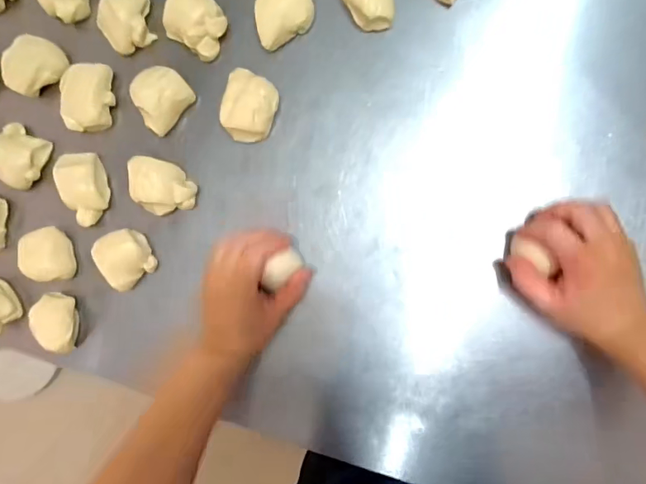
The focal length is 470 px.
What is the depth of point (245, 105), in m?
0.471
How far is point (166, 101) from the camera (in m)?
0.479
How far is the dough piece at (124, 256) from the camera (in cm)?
51.3
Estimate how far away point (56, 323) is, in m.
0.515
